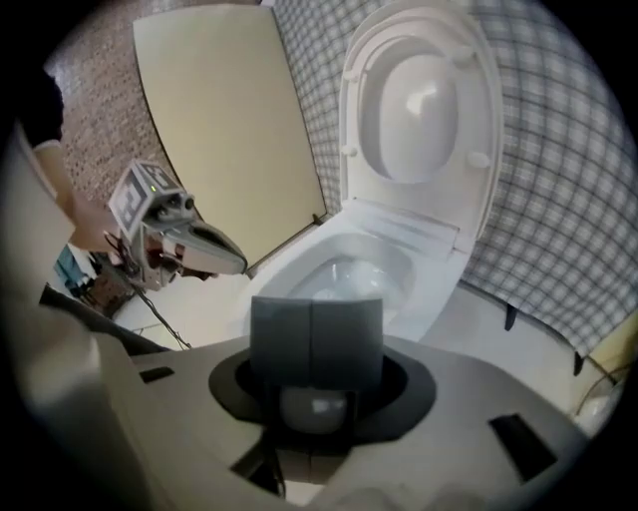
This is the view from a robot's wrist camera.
direct distance pixel (221, 257)–pixel (204, 218) (cm)	82.0
direct distance pixel (326, 281)–pixel (218, 259) (cm)	34.7
direct distance pixel (243, 180)–pixel (370, 216) (cm)	80.7
